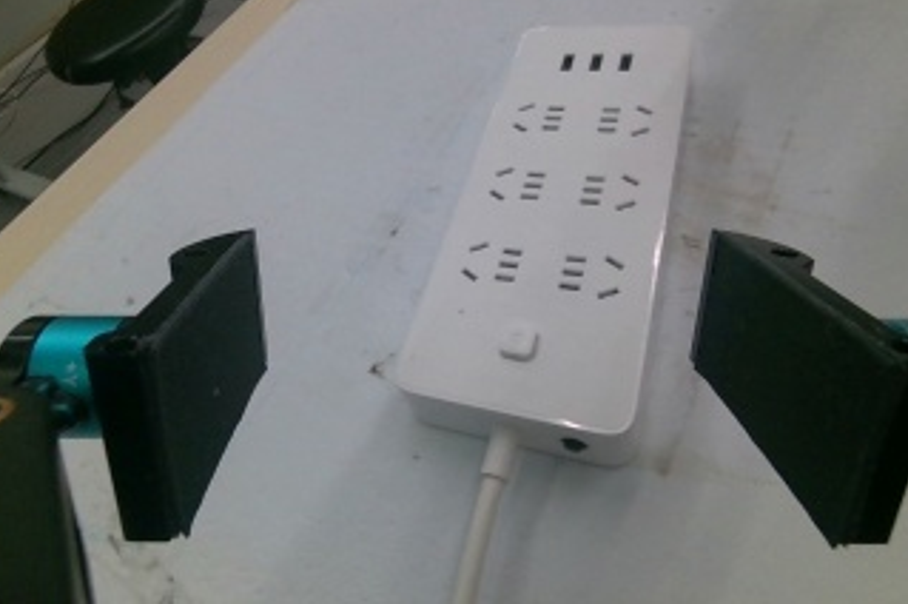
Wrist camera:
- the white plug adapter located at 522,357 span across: 0.083m.
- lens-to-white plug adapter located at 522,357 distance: 0.218m.
